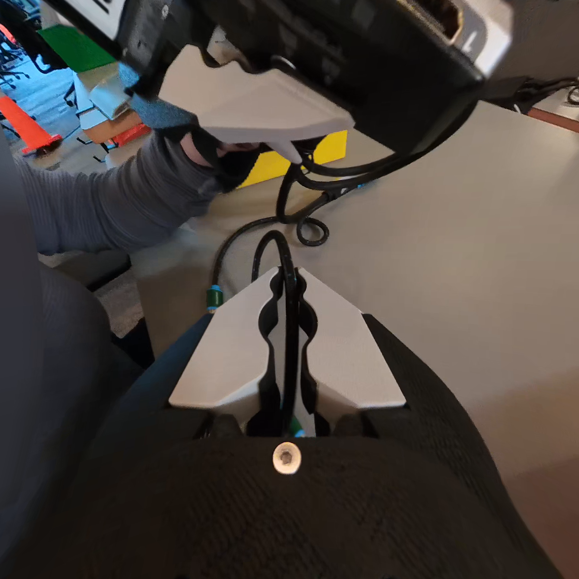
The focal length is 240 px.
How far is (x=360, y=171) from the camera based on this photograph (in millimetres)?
278

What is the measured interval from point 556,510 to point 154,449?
25.4 centimetres

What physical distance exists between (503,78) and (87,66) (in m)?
1.111

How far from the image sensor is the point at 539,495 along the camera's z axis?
0.164 metres

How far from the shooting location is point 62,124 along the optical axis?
2.813 meters

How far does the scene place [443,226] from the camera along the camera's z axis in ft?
0.917

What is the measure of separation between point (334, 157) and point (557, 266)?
295 millimetres

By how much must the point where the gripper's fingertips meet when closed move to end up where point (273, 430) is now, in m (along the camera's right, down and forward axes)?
(-0.014, 0.138, 0.061)

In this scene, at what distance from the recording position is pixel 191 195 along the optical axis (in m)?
0.259

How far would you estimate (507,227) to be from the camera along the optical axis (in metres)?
0.262

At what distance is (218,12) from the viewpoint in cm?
7.5

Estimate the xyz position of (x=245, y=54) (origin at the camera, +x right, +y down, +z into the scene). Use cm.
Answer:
(-1.6, -8.3, 8.6)

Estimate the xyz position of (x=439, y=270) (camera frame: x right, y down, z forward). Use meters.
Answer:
(0.157, -0.020, 0.255)

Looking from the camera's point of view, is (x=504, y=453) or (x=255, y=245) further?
(x=255, y=245)

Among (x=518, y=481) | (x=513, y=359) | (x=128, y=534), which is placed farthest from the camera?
(x=513, y=359)

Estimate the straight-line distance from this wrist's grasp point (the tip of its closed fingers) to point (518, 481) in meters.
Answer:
0.217

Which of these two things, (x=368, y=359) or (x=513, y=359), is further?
(x=513, y=359)

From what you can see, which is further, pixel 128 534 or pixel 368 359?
pixel 368 359

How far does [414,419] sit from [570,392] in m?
0.227

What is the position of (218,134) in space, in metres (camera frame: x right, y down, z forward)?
(-0.030, -0.065, 0.102)

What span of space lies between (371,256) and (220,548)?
27.6 centimetres

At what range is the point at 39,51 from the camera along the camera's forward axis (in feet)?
9.313

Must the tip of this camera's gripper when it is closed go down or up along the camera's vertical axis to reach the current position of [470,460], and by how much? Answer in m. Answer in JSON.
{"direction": "down", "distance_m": 0.051}

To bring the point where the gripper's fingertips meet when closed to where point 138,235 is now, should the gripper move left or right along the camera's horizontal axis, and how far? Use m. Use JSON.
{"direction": "left", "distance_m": 0.196}

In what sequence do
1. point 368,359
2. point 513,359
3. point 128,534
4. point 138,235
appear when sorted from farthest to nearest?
point 138,235 > point 513,359 > point 368,359 > point 128,534

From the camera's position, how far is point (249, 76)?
0.082 m

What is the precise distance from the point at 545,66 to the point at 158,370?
633 mm
